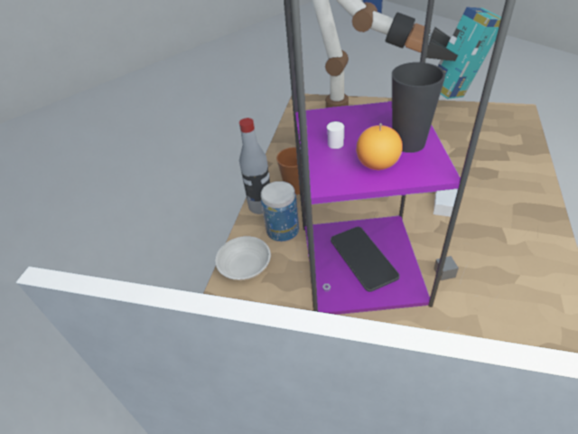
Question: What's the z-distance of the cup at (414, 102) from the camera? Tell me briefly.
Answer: I'd estimate 58.1 cm.

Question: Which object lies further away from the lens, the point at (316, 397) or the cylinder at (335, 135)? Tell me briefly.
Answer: The cylinder at (335, 135) is the farther one.

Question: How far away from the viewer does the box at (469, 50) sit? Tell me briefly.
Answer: The depth is 103.1 cm.

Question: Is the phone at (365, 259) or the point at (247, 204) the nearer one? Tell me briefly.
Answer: That would be the phone at (365, 259).

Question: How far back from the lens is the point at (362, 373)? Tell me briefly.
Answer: It's roughly 39.7 cm from the lens.

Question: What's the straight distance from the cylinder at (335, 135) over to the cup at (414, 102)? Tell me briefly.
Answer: The distance is about 12.6 cm.

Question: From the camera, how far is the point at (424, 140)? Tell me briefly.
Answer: Roughly 63.7 cm.

